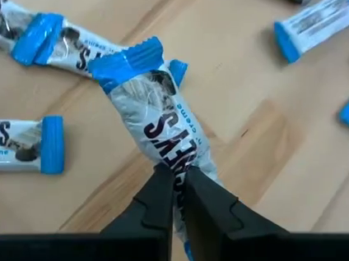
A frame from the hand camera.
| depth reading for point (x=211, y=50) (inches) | 8 |
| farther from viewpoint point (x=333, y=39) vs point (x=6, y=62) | point (x=333, y=39) |
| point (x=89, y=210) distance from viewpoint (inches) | 6 |
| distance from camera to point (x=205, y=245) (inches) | 3 |
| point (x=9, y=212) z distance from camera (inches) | 6 |
